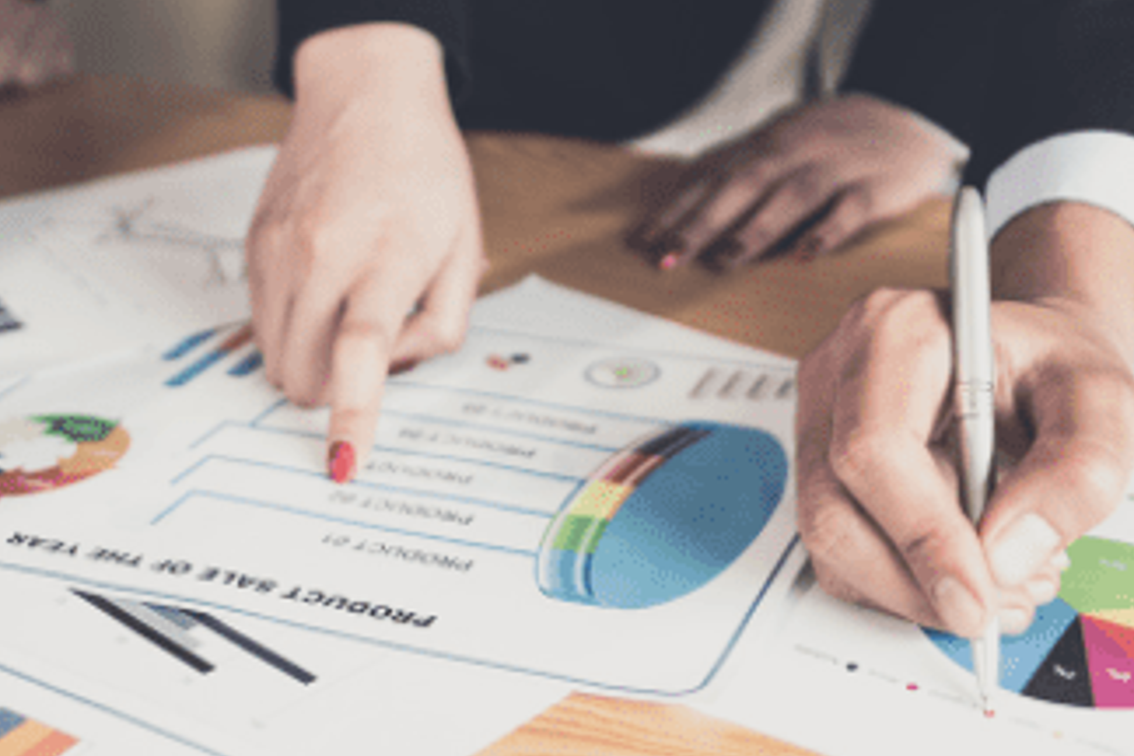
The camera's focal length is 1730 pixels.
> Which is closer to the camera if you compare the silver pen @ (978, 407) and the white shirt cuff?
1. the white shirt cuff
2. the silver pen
2
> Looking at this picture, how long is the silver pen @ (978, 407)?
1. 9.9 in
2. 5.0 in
2
